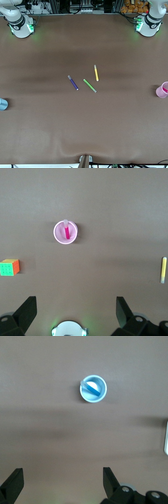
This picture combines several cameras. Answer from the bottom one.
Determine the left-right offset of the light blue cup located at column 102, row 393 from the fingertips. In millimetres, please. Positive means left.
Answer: -122
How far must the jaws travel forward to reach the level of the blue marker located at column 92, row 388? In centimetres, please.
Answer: 35.8
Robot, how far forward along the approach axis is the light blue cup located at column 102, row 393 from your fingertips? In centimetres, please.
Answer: 32.6
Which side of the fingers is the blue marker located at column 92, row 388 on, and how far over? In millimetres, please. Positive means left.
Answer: -89
